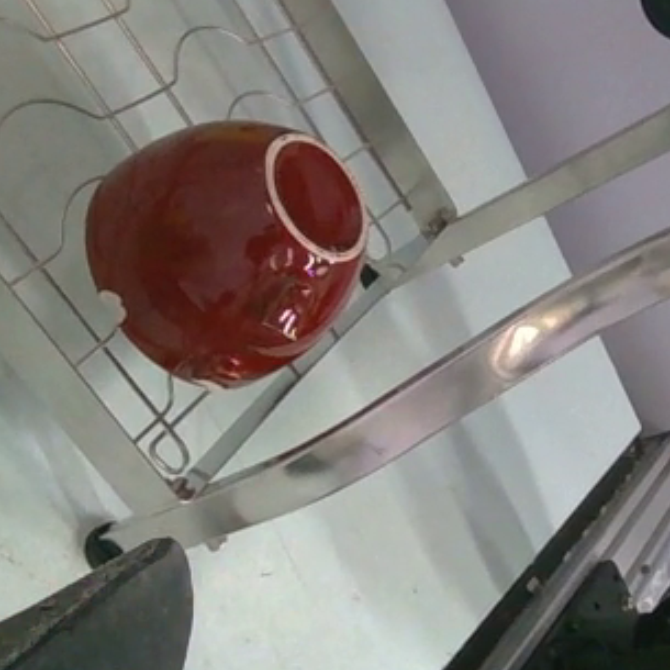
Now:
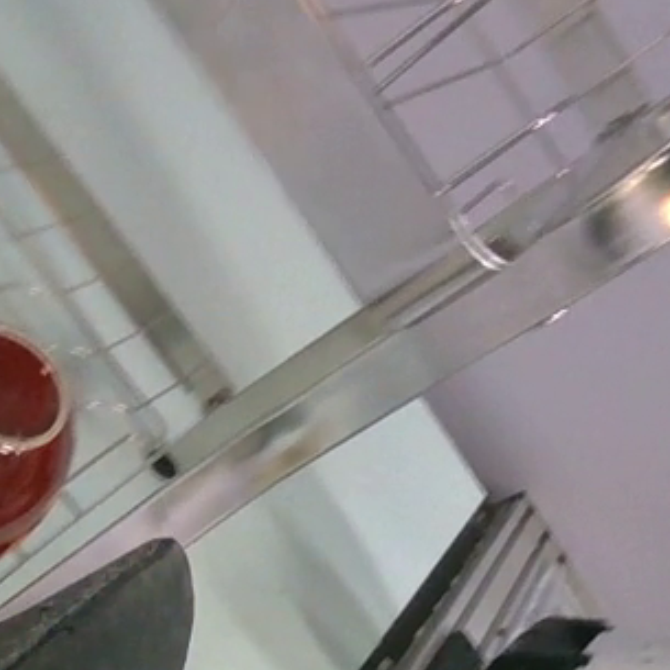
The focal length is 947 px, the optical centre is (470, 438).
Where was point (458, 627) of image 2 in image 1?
[606, 556]
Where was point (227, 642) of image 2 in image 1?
[399, 535]
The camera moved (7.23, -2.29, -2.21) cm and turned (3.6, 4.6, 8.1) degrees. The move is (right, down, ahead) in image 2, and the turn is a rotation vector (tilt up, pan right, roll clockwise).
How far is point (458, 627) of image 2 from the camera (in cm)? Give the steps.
In image 1: (606, 556)
Lens distortion: small
With the camera's turn undone = (606, 556) rotated by (-3.6, -4.6, -8.1) degrees = (550, 600)
Parallax in x = 550 - 458 = 92 px
Pixels from centre = 550 - 470 = 80 px
Depth = (focal length * move right - pixels from centre * move ahead) / parallax = (947 * 7.23 - 80 * (-2.21)) / 92 = (6846.81 - (-176.8)) / 92 = 7023.61 / 92 = 76.3 cm
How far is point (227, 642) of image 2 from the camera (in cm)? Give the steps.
In image 1: (399, 535)
Lens distortion: small
With the camera's turn undone = (399, 535) rotated by (-3.6, -4.6, -8.1) degrees = (340, 611)
Parallax in x = 340 - 227 = 113 px
Pixels from centre = 340 - 470 = -130 px
Depth = (focal length * move right - pixels from centre * move ahead) / parallax = (947 * 7.23 - (-130) * (-2.21)) / 113 = (6846.81 - 287.3) / 113 = 6559.51 / 113 = 58.0 cm
